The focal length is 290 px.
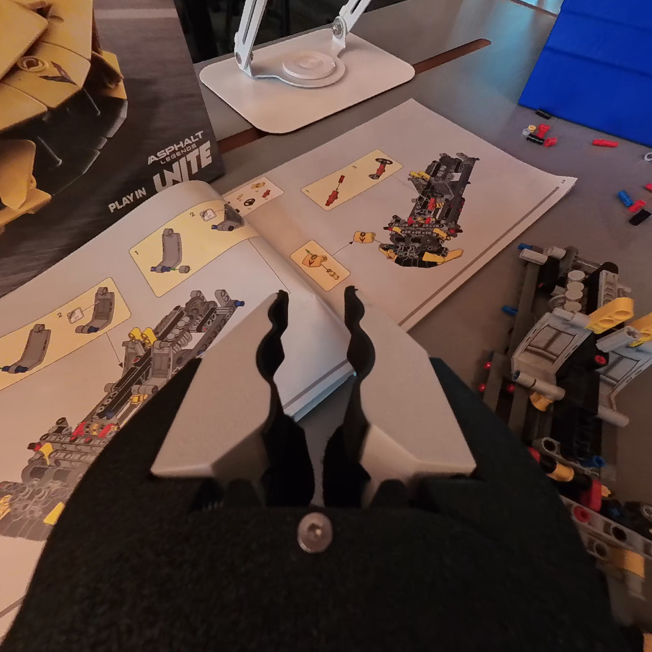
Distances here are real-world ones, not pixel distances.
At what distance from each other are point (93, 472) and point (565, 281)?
10.38 inches

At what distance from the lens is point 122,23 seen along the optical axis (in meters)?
0.161

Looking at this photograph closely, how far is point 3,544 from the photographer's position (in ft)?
0.448

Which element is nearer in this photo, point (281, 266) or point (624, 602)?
point (624, 602)

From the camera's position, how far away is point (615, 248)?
245 millimetres

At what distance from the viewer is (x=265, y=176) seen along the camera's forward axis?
0.266m

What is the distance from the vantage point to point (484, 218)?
9.96 inches

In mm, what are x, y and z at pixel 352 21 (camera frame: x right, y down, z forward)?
(30, -361, 352)

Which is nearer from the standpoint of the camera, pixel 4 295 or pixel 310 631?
pixel 310 631

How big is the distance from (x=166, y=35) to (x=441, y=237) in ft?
0.744

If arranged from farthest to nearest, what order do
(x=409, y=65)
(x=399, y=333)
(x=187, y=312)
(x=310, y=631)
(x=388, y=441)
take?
1. (x=409, y=65)
2. (x=187, y=312)
3. (x=399, y=333)
4. (x=388, y=441)
5. (x=310, y=631)

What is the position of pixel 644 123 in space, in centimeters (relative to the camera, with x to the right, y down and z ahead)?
(31.5, -20.0, 30.1)

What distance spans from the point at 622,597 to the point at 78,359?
0.965 ft

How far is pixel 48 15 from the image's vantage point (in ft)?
0.463

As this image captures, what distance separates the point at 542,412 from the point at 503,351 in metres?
0.042

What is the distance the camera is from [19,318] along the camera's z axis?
190mm

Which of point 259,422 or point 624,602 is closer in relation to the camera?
point 259,422

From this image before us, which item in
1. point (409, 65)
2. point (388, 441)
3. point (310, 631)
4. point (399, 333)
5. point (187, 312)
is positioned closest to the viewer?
point (310, 631)

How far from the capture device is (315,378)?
0.167 metres

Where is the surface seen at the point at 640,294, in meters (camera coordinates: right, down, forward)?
(0.234, -0.024, 0.224)

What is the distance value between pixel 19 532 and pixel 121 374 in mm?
84

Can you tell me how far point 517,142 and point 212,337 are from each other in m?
0.355

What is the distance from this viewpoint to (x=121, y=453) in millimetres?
65
